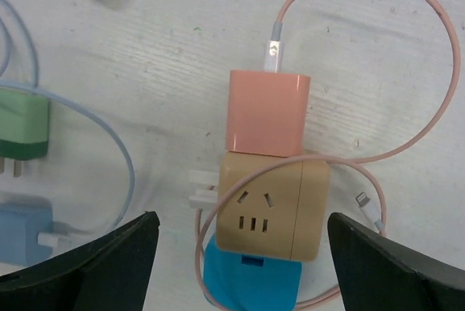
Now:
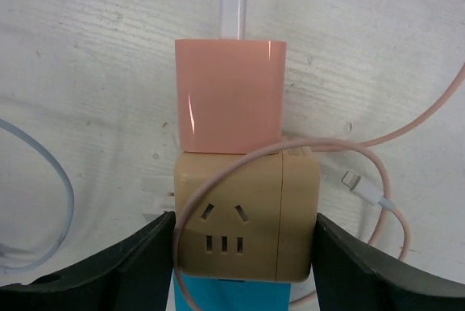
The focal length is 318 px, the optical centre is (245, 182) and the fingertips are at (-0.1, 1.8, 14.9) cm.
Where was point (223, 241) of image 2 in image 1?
[252, 221]
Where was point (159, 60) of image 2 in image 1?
[208, 84]
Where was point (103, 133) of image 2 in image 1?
[158, 138]
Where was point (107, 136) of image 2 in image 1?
[161, 141]
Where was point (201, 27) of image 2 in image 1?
[241, 60]
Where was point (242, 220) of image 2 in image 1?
[268, 205]
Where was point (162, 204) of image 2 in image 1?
[202, 194]
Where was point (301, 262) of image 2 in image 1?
[311, 245]
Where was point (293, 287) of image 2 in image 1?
[304, 269]
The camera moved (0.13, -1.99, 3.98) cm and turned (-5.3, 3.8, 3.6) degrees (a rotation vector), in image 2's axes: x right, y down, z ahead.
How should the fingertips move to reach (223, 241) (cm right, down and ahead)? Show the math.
In image 1: (252, 221)
Lens distortion: small
Corrected for the turn = (252, 221) rotated by (5.3, -3.8, -3.6) degrees = (232, 192)
Disparity in y = 192 - 241 = -49 px
Pixels from centre = 192 - 182 = 10 px
Depth = (focal length * move down - pixels from centre * move ahead) / disparity = (318 * (-1.99) - 10 * 3.98) / (-49) = (-632.82 - 39.8) / (-49) = -672.62 / (-49) = 13.7 cm
Right of the camera = (x - centre x) * depth / focal length = (223 - 245) * 13.7 / 318 = -0.9 cm
Down from the camera = (y - centre y) * depth / focal length = (241 - 182) * 13.7 / 318 = 2.5 cm
From the fingertips = (right, down, depth) - fingertips = (-0.9, 2.5, 13.7) - (-0.1, 1.8, 14.9) = (-0.8, 0.7, -1.2) cm
Between the fingers? yes
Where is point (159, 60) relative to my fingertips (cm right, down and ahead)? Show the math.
In image 1: (208, 84)
Lens distortion: small, but the parallax is too slight for a reliable depth
Depth ~ 16.8 cm
Right of the camera = (x - centre x) * depth / focal length = (159 - 245) * 16.8 / 318 = -4.5 cm
Down from the camera = (y - centre y) * depth / focal length = (60 - 182) * 16.8 / 318 = -6.4 cm
From the fingertips = (right, down, depth) - fingertips = (-4.5, -6.4, 16.8) - (-0.1, 1.8, 14.9) = (-4.4, -8.2, 1.9) cm
Between the fingers? no
